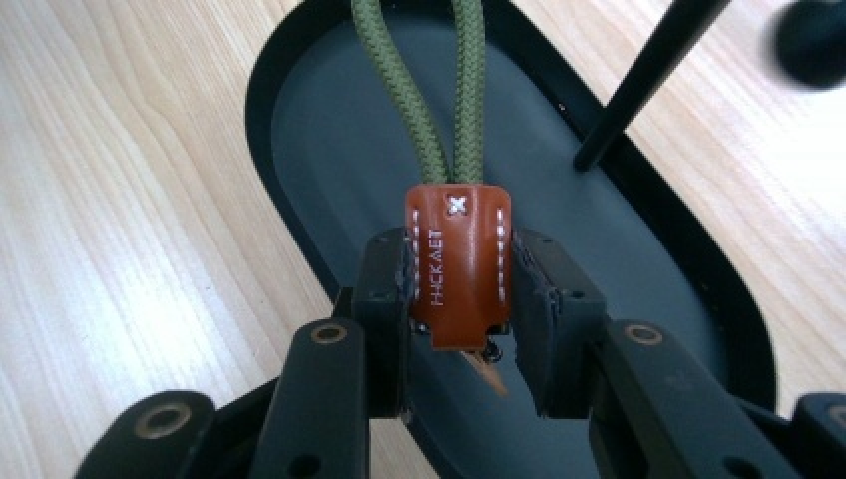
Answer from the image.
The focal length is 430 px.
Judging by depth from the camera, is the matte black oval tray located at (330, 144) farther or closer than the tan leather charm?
farther
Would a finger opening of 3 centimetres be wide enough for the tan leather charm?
Yes.
